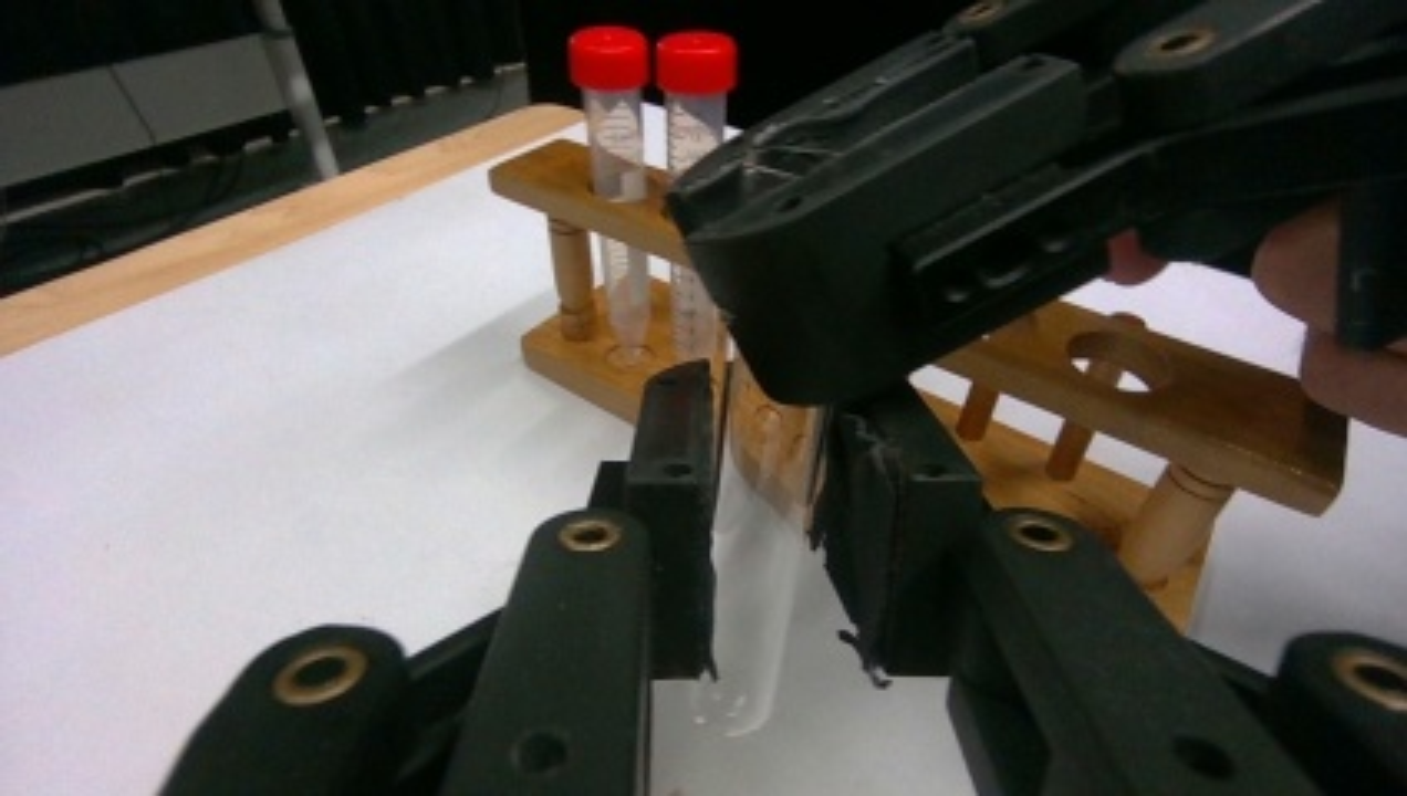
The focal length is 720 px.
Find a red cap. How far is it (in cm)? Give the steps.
Pixel: (608, 51)
Edges: (569, 58), (645, 58)
Apparent size = 645 - 569 = 76 px
Real size ≈ 2.1 cm
Depth = focal length × real size / apparent size = 720 × 2.1 / 76 = 19.9 cm
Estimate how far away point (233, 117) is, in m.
1.490
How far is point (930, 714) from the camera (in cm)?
18.9
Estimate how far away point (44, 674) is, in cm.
19.5
